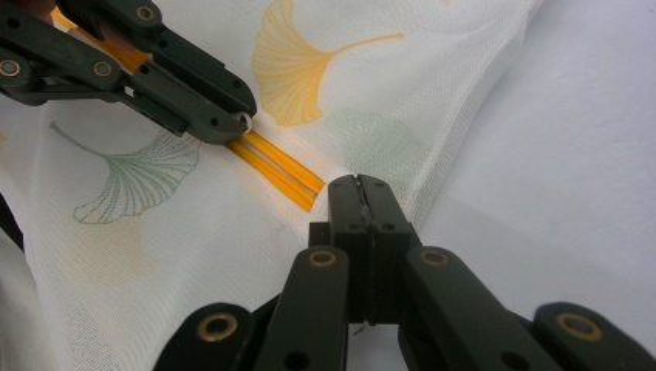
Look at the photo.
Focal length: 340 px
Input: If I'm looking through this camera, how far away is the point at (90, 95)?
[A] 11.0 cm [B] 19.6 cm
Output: A
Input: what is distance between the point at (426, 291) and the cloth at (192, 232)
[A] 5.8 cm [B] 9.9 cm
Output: B
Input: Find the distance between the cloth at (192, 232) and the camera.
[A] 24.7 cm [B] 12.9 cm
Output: B
